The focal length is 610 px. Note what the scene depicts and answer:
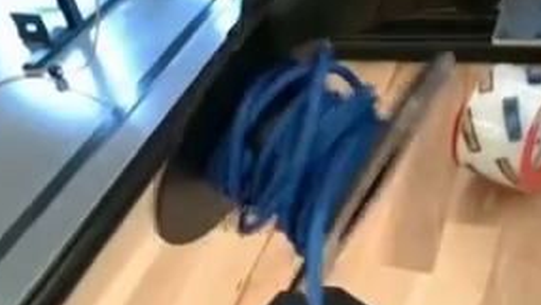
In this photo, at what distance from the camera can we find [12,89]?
272.6cm

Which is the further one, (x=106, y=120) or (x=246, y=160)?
(x=106, y=120)

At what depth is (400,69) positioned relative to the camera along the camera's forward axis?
640 millimetres

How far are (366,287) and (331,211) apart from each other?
328 mm

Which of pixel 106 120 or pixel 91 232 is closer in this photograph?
pixel 91 232

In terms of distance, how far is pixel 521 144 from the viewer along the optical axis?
41.9cm

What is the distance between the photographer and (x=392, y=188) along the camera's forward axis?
0.507 metres

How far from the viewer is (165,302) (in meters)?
0.459

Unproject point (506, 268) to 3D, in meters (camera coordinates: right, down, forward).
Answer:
(0.162, 0.080, 0.422)

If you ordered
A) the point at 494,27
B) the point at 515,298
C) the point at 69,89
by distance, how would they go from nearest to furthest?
the point at 515,298, the point at 494,27, the point at 69,89

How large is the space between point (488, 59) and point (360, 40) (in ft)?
0.440

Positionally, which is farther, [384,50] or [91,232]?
[384,50]

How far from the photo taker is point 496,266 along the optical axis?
425 millimetres

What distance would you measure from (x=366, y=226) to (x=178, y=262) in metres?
0.153

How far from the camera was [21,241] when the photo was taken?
6.188 ft

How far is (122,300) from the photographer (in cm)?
46.9

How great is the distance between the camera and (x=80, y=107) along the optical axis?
2476 millimetres

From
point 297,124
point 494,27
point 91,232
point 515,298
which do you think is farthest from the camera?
point 494,27

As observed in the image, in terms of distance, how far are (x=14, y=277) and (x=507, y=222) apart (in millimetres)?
1639

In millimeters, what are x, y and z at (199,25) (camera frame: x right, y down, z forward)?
(-324, -565, 2824)

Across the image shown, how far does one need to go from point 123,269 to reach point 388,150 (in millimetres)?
409

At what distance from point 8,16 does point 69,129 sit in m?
1.418

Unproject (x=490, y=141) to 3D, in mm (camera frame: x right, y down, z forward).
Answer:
(152, -7, 431)
